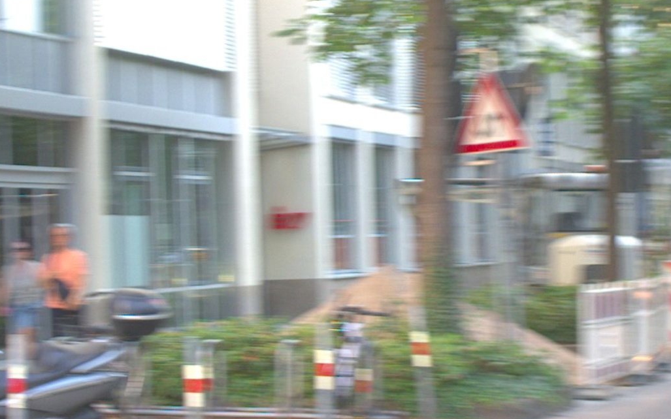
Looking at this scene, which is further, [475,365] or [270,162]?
[270,162]

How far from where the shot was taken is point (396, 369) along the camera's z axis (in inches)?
761

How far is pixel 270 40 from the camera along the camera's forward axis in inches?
1373

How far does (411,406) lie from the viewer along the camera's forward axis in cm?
1949

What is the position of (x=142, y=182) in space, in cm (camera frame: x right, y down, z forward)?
(-292, -41, 3392)

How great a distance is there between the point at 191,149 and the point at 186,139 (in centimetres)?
199

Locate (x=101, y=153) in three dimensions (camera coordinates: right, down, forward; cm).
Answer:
(-297, -71, 2831)

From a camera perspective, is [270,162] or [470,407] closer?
[470,407]

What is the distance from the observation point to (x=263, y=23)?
34674mm

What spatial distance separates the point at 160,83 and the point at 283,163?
26.7 ft

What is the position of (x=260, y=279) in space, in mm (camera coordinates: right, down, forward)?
(-1150, 1063, 34262)

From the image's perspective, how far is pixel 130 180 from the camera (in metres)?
29.4

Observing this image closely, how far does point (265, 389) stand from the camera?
20.0 metres

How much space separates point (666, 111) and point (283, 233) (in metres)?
6.81

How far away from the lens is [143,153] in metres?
34.0

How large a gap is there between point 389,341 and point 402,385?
2.28 feet

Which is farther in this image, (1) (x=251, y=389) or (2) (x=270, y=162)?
(2) (x=270, y=162)

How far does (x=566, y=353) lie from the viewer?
24.5 meters

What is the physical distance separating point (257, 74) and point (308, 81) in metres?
4.33

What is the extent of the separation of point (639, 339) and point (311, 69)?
15.9m

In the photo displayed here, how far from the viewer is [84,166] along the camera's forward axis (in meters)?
28.0
